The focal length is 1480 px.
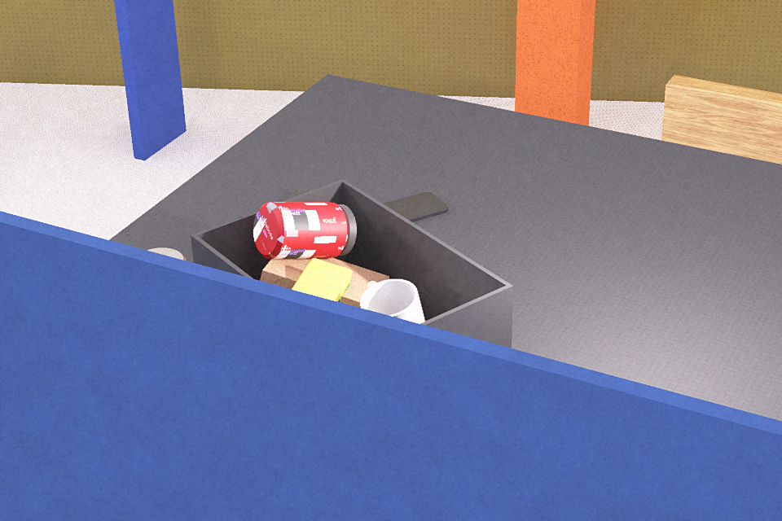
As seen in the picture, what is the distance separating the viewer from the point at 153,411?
168.8 centimetres

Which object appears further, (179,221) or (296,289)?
(179,221)

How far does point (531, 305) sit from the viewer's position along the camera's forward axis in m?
2.19

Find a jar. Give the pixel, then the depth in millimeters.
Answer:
(304,230), 2034 millimeters

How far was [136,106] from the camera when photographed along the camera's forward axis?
423.7 centimetres

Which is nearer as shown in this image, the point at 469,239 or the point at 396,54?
the point at 469,239

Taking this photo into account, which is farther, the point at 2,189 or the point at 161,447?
the point at 2,189

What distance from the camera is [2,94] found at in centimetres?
474.9

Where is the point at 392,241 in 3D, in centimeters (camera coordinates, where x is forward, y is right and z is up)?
(211.6, 0.2, 2.7)

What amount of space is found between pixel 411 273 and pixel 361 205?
132mm

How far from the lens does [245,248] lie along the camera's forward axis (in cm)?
211.3

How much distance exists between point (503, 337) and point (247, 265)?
16.04 inches

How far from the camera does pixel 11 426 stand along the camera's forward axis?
183.0 centimetres

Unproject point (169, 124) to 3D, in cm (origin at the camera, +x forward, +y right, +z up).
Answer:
(439.4, -65.9, 40.5)

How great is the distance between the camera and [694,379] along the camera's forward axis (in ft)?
6.63

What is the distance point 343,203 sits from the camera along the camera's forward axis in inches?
86.32

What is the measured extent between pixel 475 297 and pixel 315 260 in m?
0.23

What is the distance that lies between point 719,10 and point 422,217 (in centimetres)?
231.0
